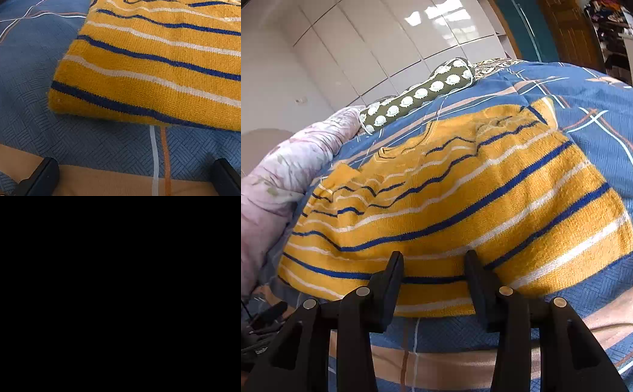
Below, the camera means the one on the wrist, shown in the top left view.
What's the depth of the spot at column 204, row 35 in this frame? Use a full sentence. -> Measured from the camera, the spot at column 204, row 35 is 12.9 centimetres away.
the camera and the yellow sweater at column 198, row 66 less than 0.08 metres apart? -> No
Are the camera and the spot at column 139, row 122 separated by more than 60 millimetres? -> Yes
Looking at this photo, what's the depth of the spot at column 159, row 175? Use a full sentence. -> The z-distance from the camera to the spot at column 159, row 175 is 9.6 centimetres.
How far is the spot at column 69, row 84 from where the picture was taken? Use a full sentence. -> The depth of the spot at column 69, row 84 is 11.3 centimetres.
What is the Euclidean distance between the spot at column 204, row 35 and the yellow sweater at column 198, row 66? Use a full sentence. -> Measured point to point, the spot at column 204, row 35 and the yellow sweater at column 198, row 66 are 3.3 centimetres apart.
